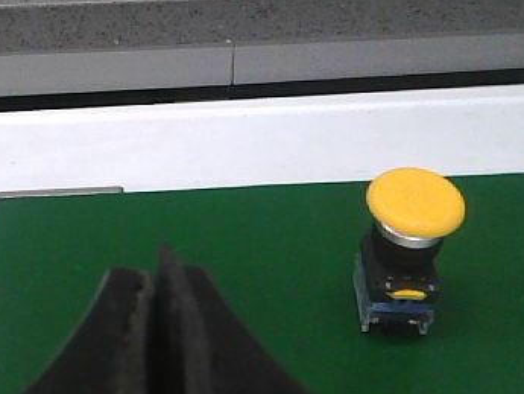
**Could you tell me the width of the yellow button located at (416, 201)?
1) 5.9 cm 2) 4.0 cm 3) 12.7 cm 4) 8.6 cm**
2

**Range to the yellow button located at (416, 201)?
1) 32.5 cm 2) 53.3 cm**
1

